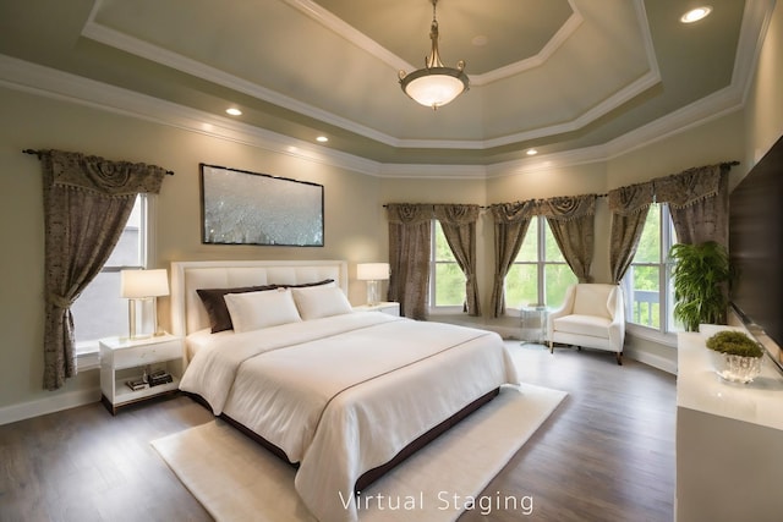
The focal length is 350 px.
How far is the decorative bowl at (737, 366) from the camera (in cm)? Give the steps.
Edges: (710, 362), (760, 370)
Physical span: about 24.1 cm
Span in the image = sqrt((760 - 710)^2 + (370 - 362)^2) = 51 px
Depth = focal length * physical span / span in the image = 350 * 24.1 / 51 = 165.4 cm
